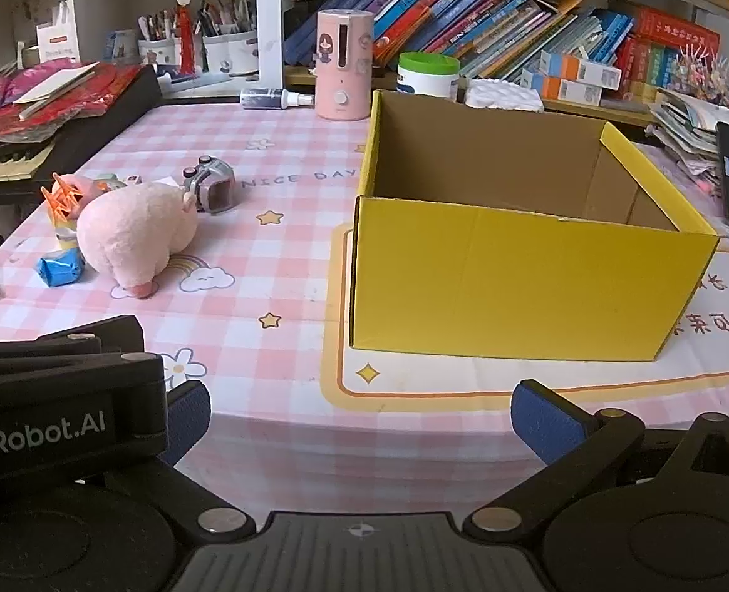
Operator: does pixel (455,469) sit closer to the lens than pixel (672,46) does
Options: Yes | No
Robot: Yes
Operator: depth of pixel (203,175)
Options: 42.4 centimetres | 21.3 centimetres
Robot: 42.4 centimetres
Operator: Can you measure pixel (455,469) to pixel (664,127)?
Options: 69.8 centimetres | 110.5 centimetres
Robot: 69.8 centimetres
